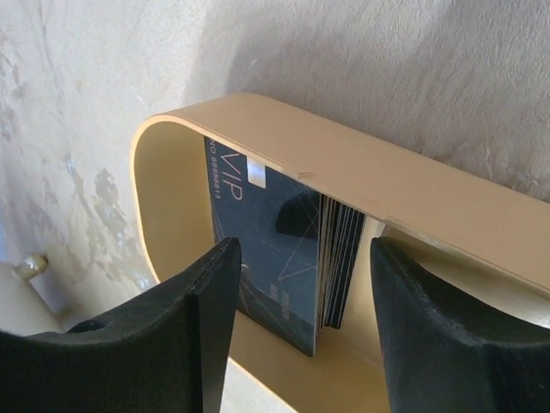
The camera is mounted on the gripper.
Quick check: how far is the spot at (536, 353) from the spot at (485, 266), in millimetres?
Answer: Looks like 44 millimetres.
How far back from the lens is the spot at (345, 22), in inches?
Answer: Depth: 5.1 inches.
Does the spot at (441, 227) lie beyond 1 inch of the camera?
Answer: yes
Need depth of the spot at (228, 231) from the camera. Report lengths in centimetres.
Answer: 17.1 centimetres or so.
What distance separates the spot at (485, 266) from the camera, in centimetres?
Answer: I'd say 8.2 centimetres.
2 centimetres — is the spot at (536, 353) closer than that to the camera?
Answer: no
